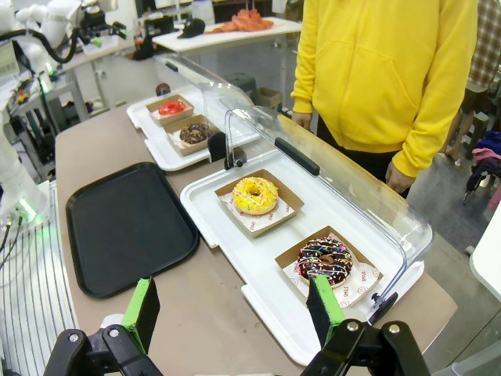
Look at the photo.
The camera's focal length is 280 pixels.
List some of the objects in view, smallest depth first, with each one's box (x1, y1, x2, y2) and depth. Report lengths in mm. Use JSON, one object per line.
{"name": "clear plastic cover", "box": [225, 107, 433, 307], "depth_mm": 317}
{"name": "white tray", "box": [181, 150, 424, 365], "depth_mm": 438}
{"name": "chocolate sprinkle donut", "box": [297, 237, 353, 286], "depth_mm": 450}
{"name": "brown cardboard tray", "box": [275, 226, 384, 306], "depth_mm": 477}
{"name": "black tray", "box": [66, 163, 200, 298], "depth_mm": 574}
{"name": "yellow donut", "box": [232, 177, 278, 215], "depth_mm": 581}
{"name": "clear plastic cover", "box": [196, 81, 254, 118], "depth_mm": 627}
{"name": "white tray", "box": [127, 85, 258, 171], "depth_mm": 760}
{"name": "brown donut", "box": [179, 123, 209, 145], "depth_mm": 768}
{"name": "brown cardboard tray", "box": [163, 114, 216, 156], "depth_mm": 828}
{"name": "red donut", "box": [159, 100, 186, 115], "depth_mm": 874}
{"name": "brown cardboard tray", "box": [146, 95, 194, 126], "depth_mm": 937}
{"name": "brown donut", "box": [156, 83, 171, 96], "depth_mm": 972}
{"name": "black cap", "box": [178, 18, 205, 38], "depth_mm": 1687}
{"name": "orange cloth", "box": [205, 9, 273, 34], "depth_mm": 1737}

